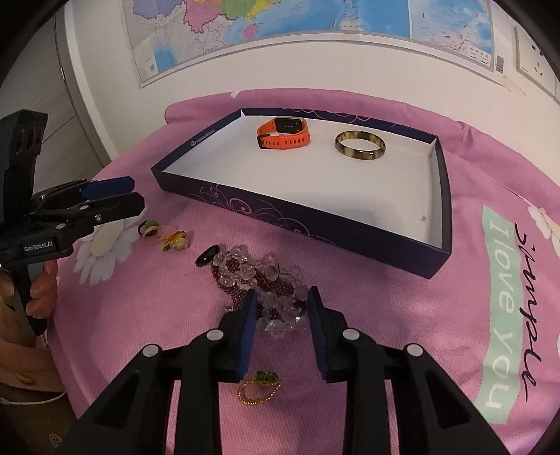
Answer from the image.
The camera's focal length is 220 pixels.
The estimated depth of pixel (382, 97) from the camera is 25.3 centimeters.
Pixel (428, 253) appears at a camera distance of 10.5 centimeters.
Pixel (232, 81) sits deeper in the scene than pixel (333, 251), by 21.1 centimeters.
The depth of pixel (302, 243) is 15.4 centimeters.
Looking through the camera, pixel (176, 306) is about 13.5 centimeters away.
The distance separating pixel (176, 306) and pixel (232, 81) is roughly 44.9 centimeters.
